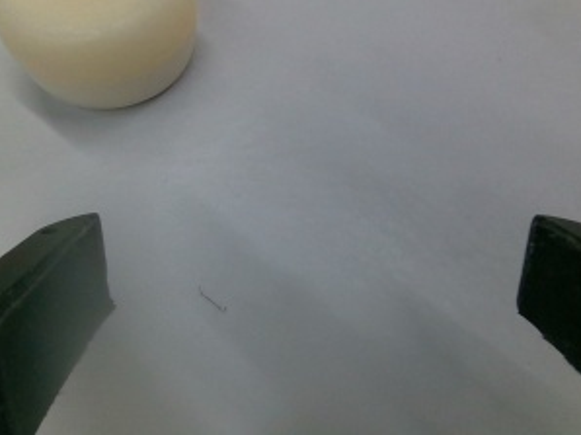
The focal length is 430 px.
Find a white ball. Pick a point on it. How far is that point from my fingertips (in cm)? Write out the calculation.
Where the fingertips would meet: pixel (305, 225), depth ≈ 11.2 cm
White ball: pixel (96, 22), depth ≈ 12.8 cm
Forward = object depth - fingertip depth = 12.8 - 11.2 = 1.6 cm
Right of the fingertips ≈ -6.2 cm
Down from the fingertips ≈ -6.1 cm
Total distance = √(forward² + right² + down²) = √(1.6² + (-6.2)² + (-6.1)²) = 8.8 cm
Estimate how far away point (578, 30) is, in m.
0.17
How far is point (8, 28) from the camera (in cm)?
13.0
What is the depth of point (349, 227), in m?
0.14
